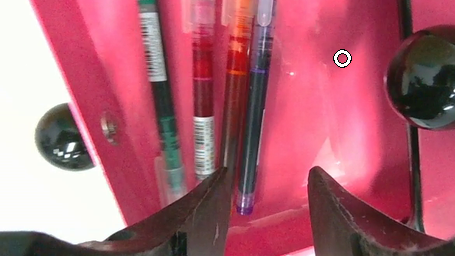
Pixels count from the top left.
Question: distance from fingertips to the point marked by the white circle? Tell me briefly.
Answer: The separation between the fingertips and the point marked by the white circle measures 7.2cm.

